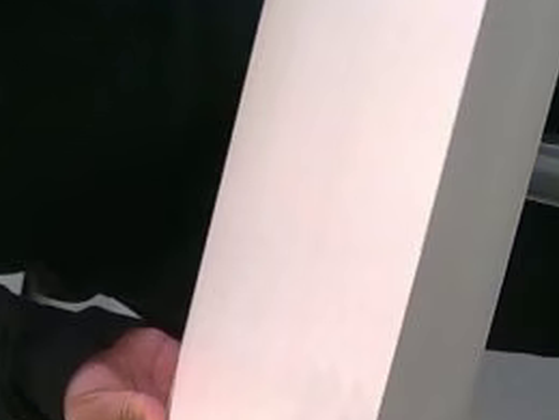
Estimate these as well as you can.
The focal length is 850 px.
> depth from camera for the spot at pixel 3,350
About 576mm
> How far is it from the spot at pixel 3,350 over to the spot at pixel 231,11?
About 321mm
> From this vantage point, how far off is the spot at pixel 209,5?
About 693mm
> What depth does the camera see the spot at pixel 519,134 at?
About 149mm
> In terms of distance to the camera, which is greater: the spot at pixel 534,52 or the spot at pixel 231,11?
The spot at pixel 231,11
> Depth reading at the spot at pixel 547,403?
About 1375mm
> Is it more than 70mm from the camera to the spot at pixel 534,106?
Yep
